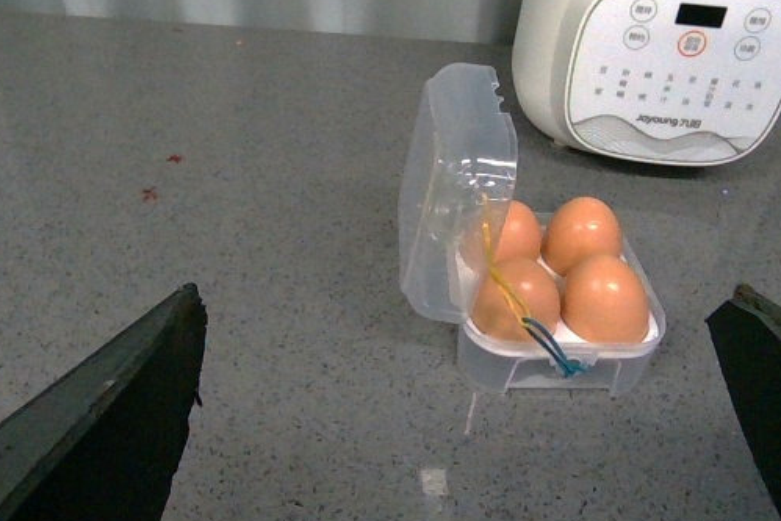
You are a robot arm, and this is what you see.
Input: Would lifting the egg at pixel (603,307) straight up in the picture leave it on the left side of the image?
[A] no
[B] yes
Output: A
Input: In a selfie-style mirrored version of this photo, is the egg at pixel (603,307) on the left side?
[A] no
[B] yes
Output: B
